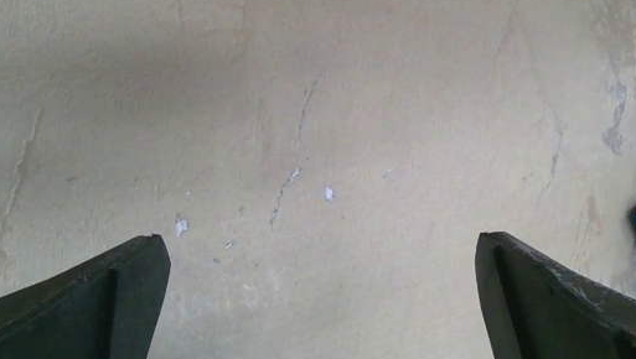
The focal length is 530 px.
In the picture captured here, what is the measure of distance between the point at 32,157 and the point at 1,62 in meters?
0.032

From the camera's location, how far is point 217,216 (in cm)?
22.0

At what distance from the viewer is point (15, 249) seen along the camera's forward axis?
0.181 metres

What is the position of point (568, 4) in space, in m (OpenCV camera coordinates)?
(0.171, -0.120, 0.347)

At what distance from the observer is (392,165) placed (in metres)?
0.270

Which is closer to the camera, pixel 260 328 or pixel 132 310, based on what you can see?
pixel 132 310

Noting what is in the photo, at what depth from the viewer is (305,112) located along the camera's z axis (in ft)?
0.781

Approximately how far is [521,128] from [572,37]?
0.084m

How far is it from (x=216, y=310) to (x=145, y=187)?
59mm

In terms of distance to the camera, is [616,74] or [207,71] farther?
[616,74]

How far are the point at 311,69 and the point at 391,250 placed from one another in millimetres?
102

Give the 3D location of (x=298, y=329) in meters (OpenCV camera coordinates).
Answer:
(-0.009, 0.068, 0.247)

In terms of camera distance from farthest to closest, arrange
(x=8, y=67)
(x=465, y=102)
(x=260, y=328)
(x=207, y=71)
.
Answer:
(x=465, y=102) → (x=260, y=328) → (x=207, y=71) → (x=8, y=67)

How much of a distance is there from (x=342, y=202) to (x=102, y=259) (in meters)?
0.146

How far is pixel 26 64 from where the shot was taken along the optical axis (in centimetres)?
17.7

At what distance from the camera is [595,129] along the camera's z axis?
38.0 cm

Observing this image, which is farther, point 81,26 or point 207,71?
point 207,71

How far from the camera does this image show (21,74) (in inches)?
6.94

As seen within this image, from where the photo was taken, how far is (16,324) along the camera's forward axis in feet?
0.283

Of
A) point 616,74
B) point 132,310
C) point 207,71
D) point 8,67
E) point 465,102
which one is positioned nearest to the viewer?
point 132,310

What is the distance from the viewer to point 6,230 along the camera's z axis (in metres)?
0.179

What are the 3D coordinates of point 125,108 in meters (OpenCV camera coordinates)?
(-0.069, -0.026, 0.195)

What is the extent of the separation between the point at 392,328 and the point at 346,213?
2.81 inches
